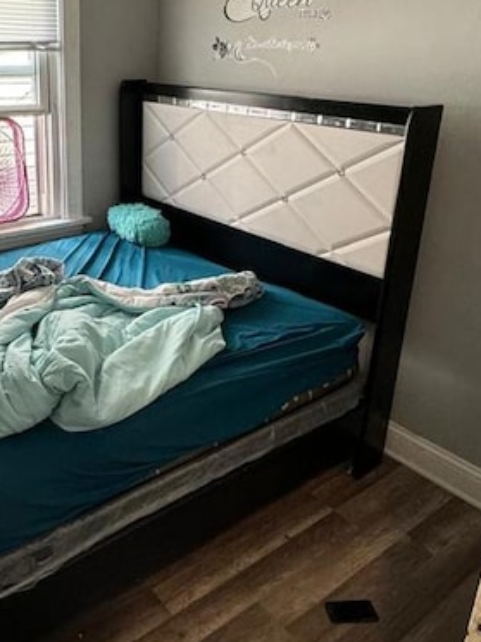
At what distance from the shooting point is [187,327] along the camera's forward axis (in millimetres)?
1835

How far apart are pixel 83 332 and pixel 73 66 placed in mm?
1621

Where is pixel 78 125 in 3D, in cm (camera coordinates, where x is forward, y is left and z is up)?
(277, 82, 99)

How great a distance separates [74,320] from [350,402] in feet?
3.65

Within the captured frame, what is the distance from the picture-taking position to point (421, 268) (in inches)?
92.3

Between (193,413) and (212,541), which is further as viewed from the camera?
(212,541)

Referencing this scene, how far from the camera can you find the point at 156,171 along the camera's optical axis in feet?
9.60

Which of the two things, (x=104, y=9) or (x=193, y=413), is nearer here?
(x=193, y=413)

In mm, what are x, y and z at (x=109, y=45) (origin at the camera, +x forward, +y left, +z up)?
(2764, 667, 1401)

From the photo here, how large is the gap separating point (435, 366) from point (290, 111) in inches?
43.8

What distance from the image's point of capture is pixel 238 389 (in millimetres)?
1852

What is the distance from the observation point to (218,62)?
2701 mm

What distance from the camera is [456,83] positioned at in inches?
82.6

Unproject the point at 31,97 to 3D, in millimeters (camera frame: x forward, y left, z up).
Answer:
(2627, 1021, 1094)

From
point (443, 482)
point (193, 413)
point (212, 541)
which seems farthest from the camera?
point (443, 482)

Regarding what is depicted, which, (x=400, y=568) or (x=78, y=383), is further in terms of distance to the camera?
(x=400, y=568)

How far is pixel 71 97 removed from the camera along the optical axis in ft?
8.84

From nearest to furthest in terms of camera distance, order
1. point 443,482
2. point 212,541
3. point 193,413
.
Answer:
point 193,413 → point 212,541 → point 443,482

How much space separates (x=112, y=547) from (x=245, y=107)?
5.71 feet

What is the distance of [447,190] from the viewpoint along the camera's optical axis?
2.20 m

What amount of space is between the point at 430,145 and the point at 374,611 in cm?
145

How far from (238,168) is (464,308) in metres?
1.02

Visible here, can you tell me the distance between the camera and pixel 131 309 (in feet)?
6.50
